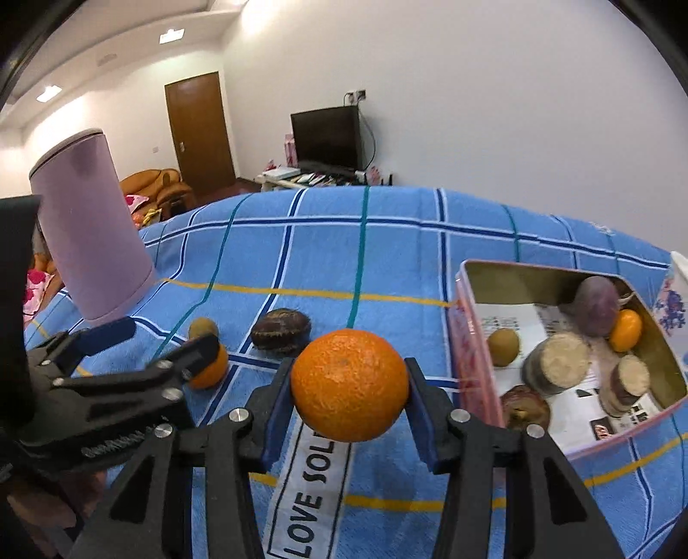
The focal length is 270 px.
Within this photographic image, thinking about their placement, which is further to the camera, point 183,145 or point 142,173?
point 183,145

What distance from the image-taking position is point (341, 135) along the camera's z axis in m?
1.462

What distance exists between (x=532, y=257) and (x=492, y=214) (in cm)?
5.9

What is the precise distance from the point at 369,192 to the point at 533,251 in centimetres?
18.1

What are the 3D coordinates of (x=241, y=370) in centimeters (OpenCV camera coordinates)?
(-7.6, 5.3, 17.4)

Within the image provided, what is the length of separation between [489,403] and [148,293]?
1.183 feet

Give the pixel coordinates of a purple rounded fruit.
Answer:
(600,308)

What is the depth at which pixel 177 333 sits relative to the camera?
199 mm

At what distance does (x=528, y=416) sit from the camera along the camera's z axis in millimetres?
103

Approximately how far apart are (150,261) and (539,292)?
0.453 m

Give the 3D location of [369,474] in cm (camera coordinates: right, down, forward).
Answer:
(1.2, 9.3, 11.5)

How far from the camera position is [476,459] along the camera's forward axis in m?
0.053

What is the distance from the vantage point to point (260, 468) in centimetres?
6.1

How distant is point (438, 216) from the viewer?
0.239 m

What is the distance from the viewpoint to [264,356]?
185 millimetres

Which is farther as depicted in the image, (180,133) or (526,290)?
(180,133)

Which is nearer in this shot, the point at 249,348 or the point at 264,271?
the point at 249,348

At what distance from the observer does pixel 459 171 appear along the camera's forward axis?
3.708 ft
